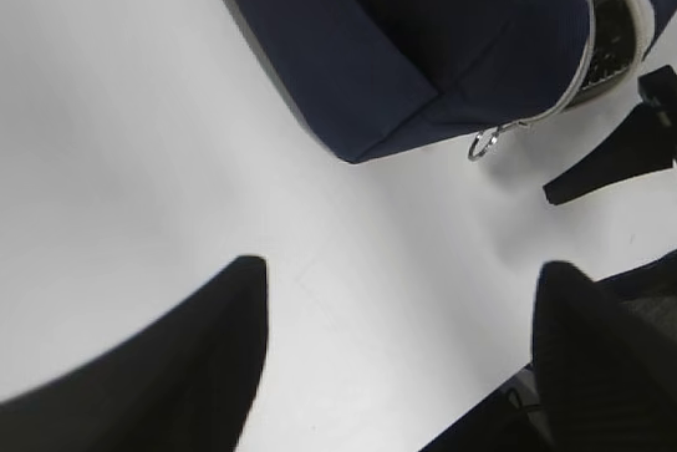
What's the gripper-frame vertical offset between the gripper's line and the lunch bag at (411,21) (centimeters)?
up: 4.5

